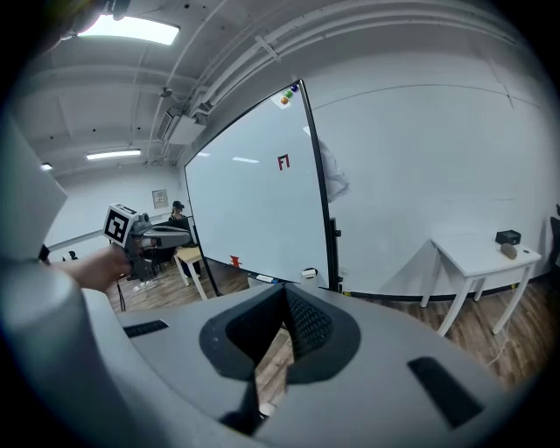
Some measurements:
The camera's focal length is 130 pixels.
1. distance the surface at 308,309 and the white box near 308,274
46.4 cm
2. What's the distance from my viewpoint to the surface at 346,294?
137.1 cm
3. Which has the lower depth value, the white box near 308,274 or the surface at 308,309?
the surface at 308,309
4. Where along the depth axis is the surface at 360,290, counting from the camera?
131.3 cm
